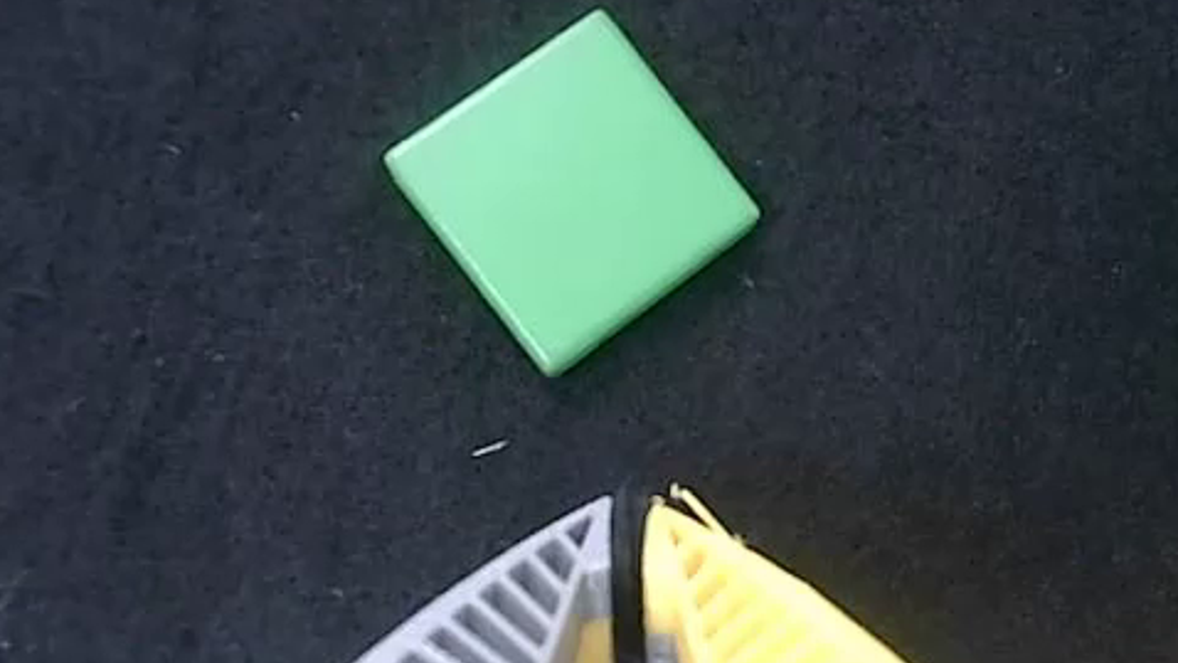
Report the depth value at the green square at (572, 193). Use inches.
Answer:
5.7 in
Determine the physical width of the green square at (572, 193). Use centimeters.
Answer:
3.6 cm
